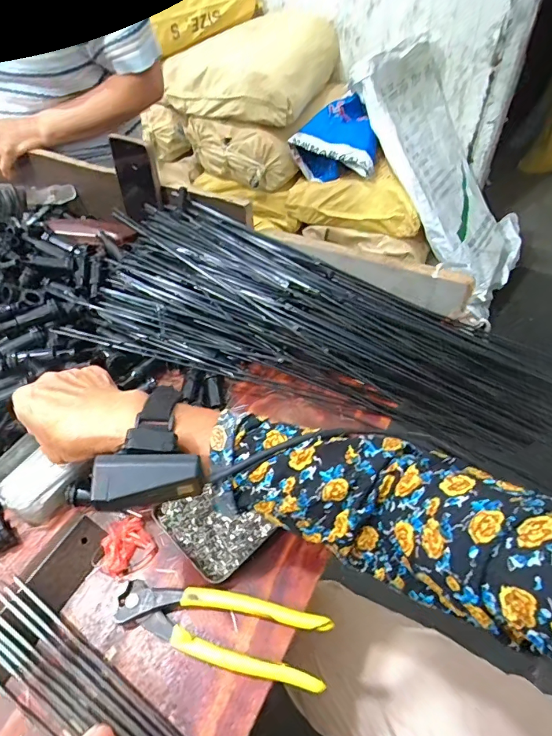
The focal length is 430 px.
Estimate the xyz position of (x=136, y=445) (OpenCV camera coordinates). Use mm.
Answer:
(-95, 53, 290)

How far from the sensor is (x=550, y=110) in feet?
5.324

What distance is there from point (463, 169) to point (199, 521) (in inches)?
55.84

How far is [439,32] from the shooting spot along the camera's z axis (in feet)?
4.064

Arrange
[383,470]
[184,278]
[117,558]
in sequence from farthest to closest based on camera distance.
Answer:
[184,278]
[117,558]
[383,470]

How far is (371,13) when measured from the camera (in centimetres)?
132.4

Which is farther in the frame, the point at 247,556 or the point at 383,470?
the point at 247,556

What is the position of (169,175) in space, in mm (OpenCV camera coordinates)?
(-386, -695, 1539)

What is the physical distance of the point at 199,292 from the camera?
50.9 cm

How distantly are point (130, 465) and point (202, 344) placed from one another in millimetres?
238

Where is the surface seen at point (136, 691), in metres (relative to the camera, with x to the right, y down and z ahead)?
(-0.100, 0.232, 0.305)

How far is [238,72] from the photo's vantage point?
4.204ft

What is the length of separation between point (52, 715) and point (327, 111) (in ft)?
4.806

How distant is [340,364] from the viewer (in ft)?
1.549

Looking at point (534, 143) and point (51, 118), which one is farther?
point (534, 143)

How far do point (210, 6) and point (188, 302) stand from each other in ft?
4.399

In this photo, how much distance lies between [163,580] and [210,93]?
4.491 ft

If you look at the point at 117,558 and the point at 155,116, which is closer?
the point at 117,558

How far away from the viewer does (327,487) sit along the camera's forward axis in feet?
0.927

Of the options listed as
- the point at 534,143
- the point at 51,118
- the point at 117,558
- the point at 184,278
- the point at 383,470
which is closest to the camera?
the point at 383,470

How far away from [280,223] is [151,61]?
826 mm

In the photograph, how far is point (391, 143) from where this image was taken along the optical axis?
1.161 metres

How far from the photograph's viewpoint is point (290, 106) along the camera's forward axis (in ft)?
3.907
